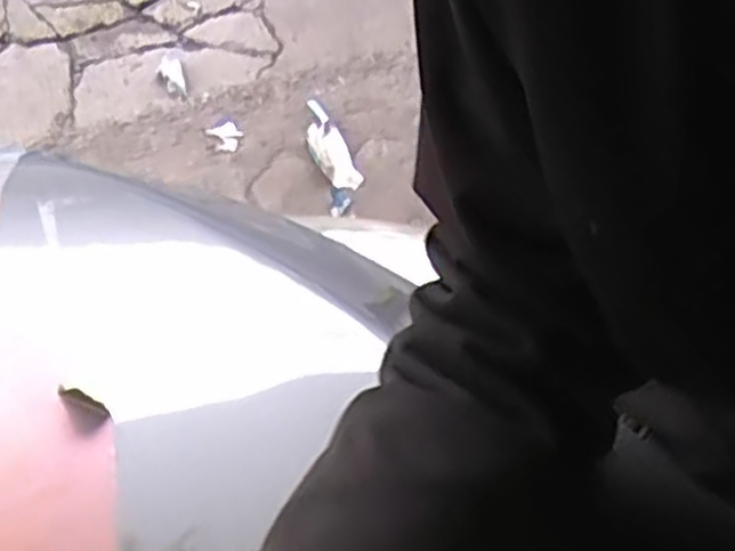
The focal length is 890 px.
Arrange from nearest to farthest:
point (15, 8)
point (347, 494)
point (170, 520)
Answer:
1. point (347, 494)
2. point (170, 520)
3. point (15, 8)

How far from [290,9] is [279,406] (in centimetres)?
171.7

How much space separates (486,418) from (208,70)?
5.542 feet

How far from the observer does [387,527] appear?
1.085 feet

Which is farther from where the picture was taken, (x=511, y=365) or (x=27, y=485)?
(x=27, y=485)

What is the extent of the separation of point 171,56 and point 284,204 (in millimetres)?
511

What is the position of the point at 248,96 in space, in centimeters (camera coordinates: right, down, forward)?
(-24.7, -37.1, 182.7)

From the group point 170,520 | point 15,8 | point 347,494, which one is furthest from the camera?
point 15,8

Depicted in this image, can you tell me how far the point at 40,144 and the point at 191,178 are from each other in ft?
1.03

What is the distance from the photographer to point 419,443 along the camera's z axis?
352 millimetres

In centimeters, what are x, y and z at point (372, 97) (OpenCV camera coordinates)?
(1.0, -37.1, 184.5)

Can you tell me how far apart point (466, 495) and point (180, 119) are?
155.5cm

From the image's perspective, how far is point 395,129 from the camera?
1.80m

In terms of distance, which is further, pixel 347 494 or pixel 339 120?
pixel 339 120

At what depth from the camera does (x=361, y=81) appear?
6.111 feet

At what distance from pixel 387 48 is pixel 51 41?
2.443ft

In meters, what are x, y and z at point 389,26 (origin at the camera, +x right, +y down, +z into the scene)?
(0.050, -0.562, 1.999)

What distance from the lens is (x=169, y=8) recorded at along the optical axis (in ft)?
6.67

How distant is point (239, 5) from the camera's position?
205.6cm

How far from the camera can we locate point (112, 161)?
1.70 m

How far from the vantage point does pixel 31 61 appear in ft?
6.21

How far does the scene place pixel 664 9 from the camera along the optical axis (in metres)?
0.23

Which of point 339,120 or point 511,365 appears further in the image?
point 339,120
